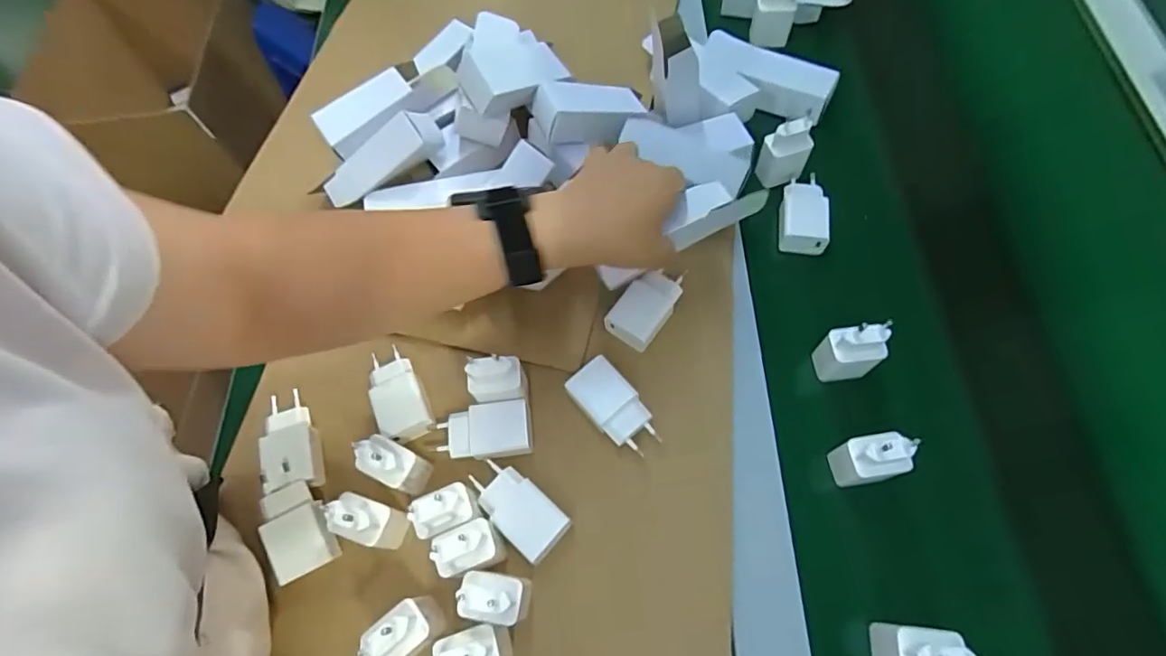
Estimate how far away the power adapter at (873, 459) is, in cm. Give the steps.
Edges: (827, 459), (920, 442)
Real span ≈ 6.7 cm
Apparent span = √((920 - 827)² + (459 - 442)²) = 95 px
Focal length ≈ 550 px
Depth = focal length · real span / apparent span = 550 · 6.7 / 95 = 38.8 cm
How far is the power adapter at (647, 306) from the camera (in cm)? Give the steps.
Edges: (681, 276), (628, 345)
Real span ≈ 7.2 cm
Apparent span = √((681 - 628)² + (345 - 276)²) = 87 px
Depth = focal length · real span / apparent span = 550 · 7.2 / 87 = 45.5 cm
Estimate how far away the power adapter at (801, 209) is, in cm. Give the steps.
Edges: (812, 172), (810, 256)
Real span ≈ 7.6 cm
Apparent span = √((812 - 810)² + (256 - 172)²) = 84 px
Depth = focal length · real span / apparent span = 550 · 7.6 / 84 = 49.8 cm
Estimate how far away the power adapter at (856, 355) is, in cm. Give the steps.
Edges: (811, 359), (887, 346)
Real span ≈ 6.0 cm
Apparent span = √((887 - 811)² + (359 - 346)²) = 77 px
Depth = focal length · real span / apparent span = 550 · 6.0 / 77 = 42.9 cm
